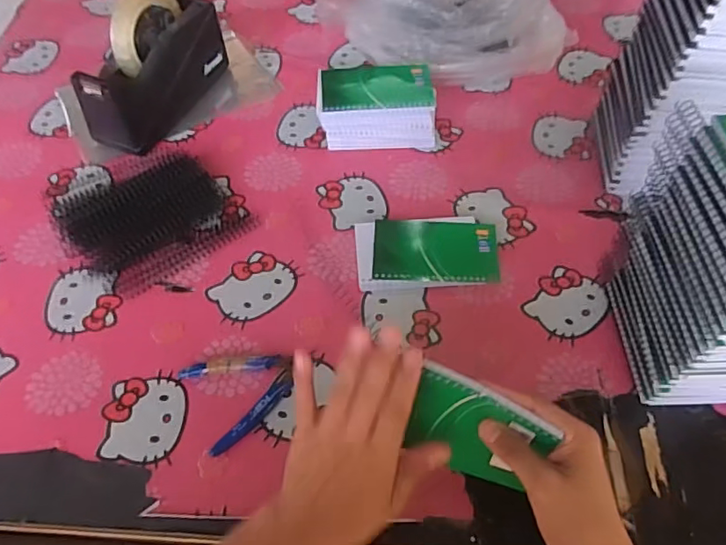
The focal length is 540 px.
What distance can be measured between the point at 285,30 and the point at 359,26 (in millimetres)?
163

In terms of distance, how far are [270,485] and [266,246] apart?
253 mm

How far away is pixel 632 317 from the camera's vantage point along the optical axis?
1.617 feet

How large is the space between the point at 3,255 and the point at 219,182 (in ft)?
0.794

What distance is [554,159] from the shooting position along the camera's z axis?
667 millimetres

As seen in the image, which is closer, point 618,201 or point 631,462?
point 631,462

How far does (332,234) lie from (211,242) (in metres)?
0.131

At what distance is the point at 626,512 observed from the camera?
427 mm

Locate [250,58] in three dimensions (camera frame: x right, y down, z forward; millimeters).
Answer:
(-160, -301, 797)

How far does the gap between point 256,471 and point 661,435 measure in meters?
0.353

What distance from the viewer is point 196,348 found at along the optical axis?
0.520 meters

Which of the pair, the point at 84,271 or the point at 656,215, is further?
the point at 84,271

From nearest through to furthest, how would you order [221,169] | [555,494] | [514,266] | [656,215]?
[555,494] → [656,215] → [514,266] → [221,169]

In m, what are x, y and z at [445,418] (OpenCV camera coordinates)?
(0.061, 0.110, 0.395)

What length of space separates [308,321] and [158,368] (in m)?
0.146

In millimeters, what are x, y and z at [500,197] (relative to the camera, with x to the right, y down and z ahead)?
(158, -84, 627)

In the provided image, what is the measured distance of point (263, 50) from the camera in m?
0.807

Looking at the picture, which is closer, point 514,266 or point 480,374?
point 480,374

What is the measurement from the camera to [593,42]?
811 mm

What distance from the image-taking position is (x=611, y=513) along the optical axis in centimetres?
34.5

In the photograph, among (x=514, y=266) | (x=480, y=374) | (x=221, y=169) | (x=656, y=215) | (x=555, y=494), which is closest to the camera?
(x=555, y=494)

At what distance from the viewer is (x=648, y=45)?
54.8 cm

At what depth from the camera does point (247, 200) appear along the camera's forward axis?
0.632 metres
